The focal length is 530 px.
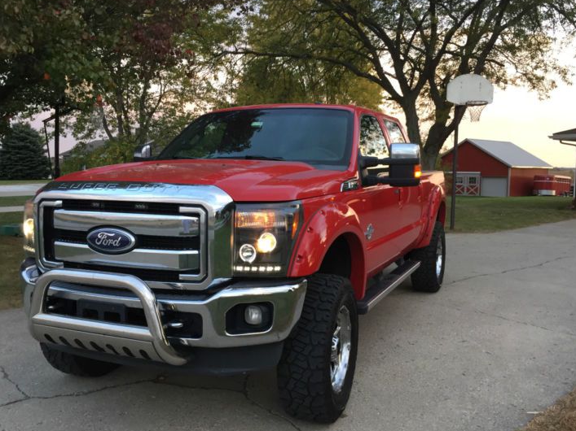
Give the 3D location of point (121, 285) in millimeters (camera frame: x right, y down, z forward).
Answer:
(-854, 363, 2723)

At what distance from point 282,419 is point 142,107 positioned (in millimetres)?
18375

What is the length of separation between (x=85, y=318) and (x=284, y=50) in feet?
54.2

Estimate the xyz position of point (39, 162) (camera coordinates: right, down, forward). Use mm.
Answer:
(-26599, -5710, 56750)

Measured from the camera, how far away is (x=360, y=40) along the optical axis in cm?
1842

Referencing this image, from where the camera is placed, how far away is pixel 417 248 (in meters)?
6.16

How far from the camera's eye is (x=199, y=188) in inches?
111

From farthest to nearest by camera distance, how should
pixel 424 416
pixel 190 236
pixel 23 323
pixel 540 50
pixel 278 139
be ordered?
pixel 540 50
pixel 23 323
pixel 278 139
pixel 424 416
pixel 190 236

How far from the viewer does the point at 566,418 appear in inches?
129

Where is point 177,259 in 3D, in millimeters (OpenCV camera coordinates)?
(-580, 229, 2778)

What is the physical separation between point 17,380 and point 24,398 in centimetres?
37

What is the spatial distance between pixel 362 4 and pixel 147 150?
14036mm

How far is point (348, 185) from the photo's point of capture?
370cm

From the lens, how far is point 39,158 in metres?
57.1

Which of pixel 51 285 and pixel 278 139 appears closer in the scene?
pixel 51 285

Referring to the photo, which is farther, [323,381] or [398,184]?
[398,184]

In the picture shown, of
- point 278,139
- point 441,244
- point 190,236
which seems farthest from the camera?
point 441,244

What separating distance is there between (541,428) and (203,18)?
15.9 metres

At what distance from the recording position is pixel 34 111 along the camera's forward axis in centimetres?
1274

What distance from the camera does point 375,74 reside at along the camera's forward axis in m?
21.8

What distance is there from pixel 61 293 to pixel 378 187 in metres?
2.51

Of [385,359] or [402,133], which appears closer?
[385,359]

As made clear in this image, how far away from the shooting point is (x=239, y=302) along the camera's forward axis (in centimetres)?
270
